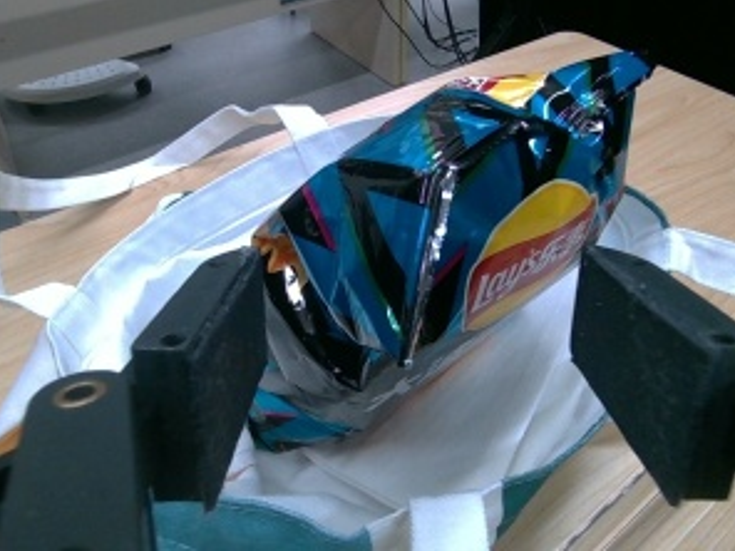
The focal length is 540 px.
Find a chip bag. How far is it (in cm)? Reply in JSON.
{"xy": [433, 229], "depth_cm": 13.5}
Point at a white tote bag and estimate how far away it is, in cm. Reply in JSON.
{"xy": [418, 505], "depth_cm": 16.3}
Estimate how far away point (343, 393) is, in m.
0.174
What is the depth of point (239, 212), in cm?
33.2
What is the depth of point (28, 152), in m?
1.548
